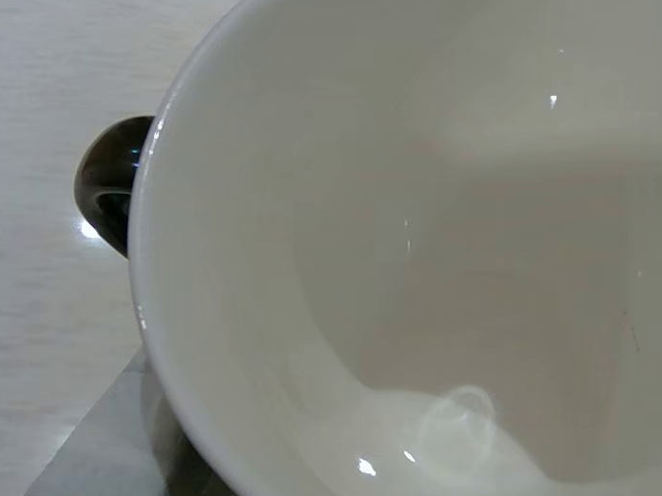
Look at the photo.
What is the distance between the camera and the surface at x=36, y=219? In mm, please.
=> 285
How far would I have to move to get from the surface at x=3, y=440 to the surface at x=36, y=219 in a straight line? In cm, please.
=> 9.6
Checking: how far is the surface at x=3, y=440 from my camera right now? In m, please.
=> 0.232
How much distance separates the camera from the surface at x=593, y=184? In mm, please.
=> 112
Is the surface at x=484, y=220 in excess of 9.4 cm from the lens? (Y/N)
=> Y
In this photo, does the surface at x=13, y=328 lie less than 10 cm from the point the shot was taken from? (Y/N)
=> N
